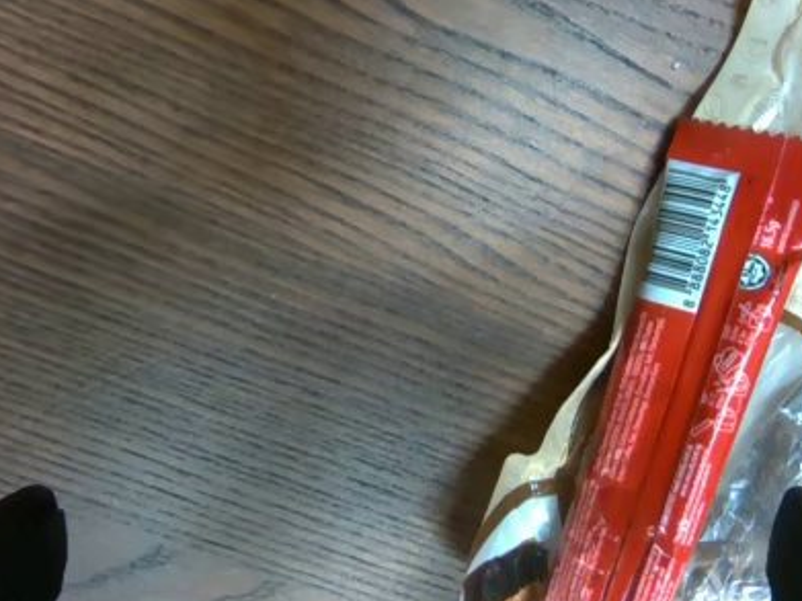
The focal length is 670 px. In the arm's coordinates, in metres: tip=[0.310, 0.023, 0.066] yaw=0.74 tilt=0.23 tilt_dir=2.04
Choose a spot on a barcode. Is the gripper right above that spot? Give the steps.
Barcode: pixel (700, 185)
Where the gripper would land: (385, 353)
Offset right in the image ≈ 0.070 m
Offset up in the image ≈ 0.044 m
Image right, in the arm's axes = (cos(yaw), sin(yaw)) = (cos(0.74), sin(0.74)) = (0.738, 0.674)
Image up, in the arm's axes = (-sin(yaw), cos(yaw)) = (-0.674, 0.738)
Move = offset right × image right + offset up × image up = 0.070 × (0.738, 0.674) + 0.044 × (-0.674, 0.738) = (0.022, 0.080) m
New position = tip + move = (0.310, 0.023) + (0.022, 0.080) = (0.332, 0.103) m
Distance to move = √(0.022² + 0.080²) = 0.083 m
Lined up (within 0.02 m)? 0.083 ≥ 0.02, so no
